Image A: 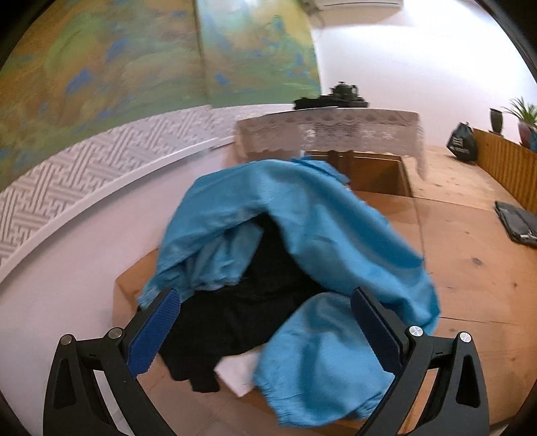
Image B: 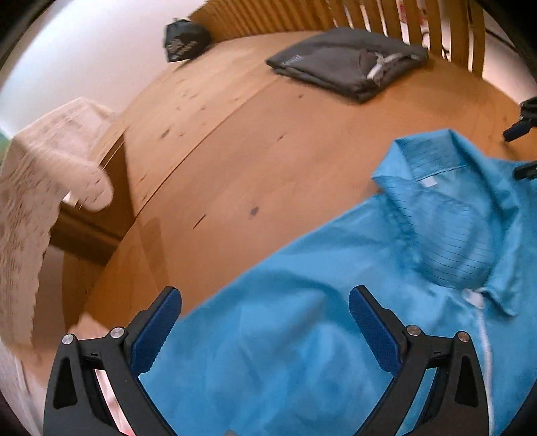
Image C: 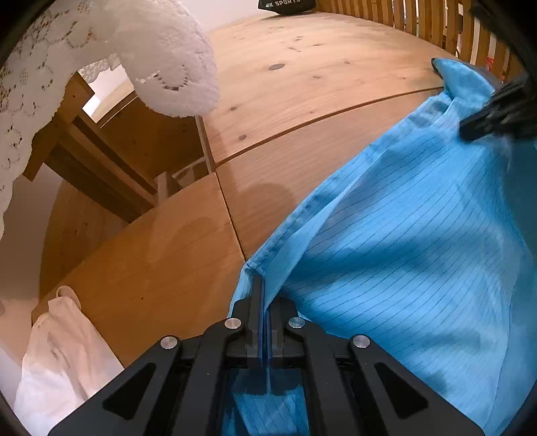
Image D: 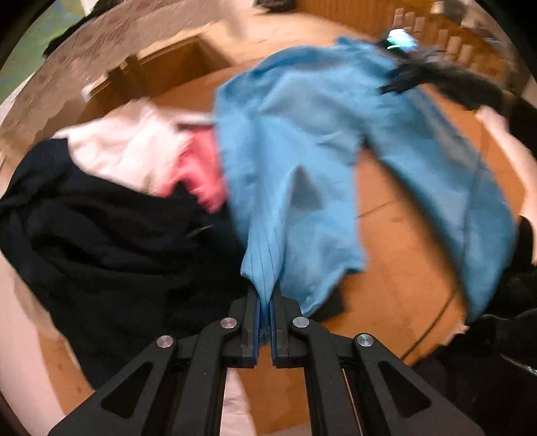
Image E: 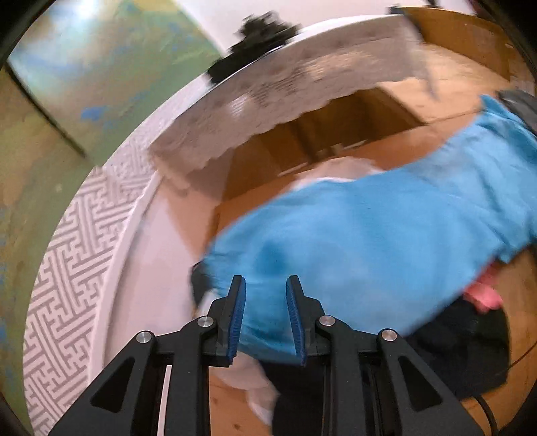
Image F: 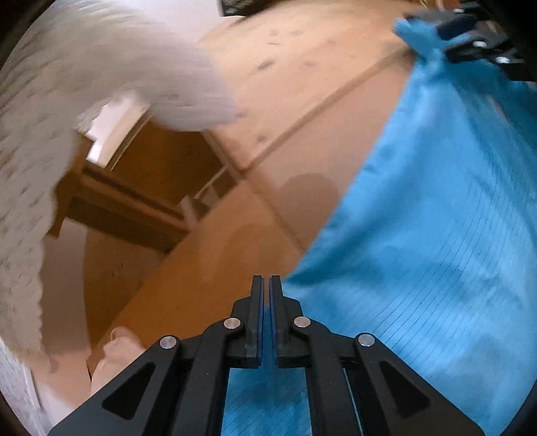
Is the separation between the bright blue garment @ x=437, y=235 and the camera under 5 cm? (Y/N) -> N
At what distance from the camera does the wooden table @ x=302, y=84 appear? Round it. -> 21 cm
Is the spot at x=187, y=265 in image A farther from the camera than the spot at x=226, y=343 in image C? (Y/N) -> Y
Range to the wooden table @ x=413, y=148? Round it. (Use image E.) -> 36 cm
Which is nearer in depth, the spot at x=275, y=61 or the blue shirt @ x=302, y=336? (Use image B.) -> the blue shirt @ x=302, y=336
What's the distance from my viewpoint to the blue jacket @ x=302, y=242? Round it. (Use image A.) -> 30 cm
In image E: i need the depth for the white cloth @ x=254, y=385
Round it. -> 22 cm
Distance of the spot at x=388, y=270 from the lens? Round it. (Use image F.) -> 12 cm
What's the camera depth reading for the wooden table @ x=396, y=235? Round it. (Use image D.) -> 22 cm
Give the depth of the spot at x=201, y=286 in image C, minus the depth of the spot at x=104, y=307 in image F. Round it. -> -33 cm
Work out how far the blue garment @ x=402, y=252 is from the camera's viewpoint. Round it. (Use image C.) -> 11 cm
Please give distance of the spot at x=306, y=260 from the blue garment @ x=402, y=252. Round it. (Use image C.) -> 6 cm
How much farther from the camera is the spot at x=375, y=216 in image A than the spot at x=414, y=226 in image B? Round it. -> 17 cm
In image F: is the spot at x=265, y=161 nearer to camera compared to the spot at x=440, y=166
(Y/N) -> N
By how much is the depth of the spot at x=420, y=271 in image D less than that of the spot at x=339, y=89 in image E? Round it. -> 12 cm
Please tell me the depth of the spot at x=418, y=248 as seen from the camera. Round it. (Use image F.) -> 11 cm
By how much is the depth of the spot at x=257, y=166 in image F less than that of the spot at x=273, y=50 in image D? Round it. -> 24 cm
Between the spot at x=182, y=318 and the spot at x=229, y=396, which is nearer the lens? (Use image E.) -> the spot at x=229, y=396
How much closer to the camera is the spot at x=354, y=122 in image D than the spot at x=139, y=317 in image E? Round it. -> 5 cm
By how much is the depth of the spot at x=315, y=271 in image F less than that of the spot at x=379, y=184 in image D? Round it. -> 10 cm
